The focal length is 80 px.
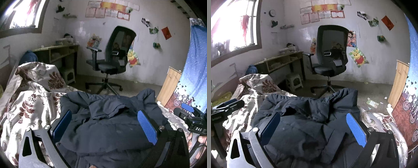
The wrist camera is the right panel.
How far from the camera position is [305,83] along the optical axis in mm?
1763

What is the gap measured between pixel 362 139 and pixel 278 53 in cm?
168.4

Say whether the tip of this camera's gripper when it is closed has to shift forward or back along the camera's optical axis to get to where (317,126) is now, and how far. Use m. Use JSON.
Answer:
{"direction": "forward", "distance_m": 0.103}

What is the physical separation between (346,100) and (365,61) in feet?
5.027

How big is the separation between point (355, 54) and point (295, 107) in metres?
1.600

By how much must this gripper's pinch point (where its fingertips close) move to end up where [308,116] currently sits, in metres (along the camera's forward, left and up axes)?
(0.139, 0.016, -0.057)

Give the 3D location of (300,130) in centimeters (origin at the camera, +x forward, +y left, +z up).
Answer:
(20.7, 3.6, -11.8)

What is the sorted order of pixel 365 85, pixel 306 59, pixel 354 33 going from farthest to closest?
1. pixel 306 59
2. pixel 365 85
3. pixel 354 33

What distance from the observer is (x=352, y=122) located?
0.288ft

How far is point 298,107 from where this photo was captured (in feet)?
0.896

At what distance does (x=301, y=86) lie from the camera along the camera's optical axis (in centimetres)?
158.9

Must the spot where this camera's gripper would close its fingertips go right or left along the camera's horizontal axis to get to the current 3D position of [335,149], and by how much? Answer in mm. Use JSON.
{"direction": "right", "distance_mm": 61}

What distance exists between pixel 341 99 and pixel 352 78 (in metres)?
1.506

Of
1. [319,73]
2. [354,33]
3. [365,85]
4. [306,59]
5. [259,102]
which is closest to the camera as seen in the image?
[259,102]

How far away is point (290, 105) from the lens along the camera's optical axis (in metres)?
0.269

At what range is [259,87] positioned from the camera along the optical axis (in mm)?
524

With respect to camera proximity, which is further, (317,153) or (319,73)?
(319,73)

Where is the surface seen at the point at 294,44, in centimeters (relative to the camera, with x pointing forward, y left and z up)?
(155.9, 41.6, 103.7)

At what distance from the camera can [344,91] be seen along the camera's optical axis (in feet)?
1.093

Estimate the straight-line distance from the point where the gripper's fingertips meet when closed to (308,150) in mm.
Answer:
128

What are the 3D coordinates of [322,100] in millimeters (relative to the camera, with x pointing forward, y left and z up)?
(330, -38, -44)

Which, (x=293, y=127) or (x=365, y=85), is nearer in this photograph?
(x=293, y=127)

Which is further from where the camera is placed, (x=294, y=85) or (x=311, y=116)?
(x=294, y=85)

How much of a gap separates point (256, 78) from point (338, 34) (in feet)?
2.939

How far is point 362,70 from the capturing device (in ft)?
4.702

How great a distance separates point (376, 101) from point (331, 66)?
3.045 feet

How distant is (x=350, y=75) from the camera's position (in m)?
1.574
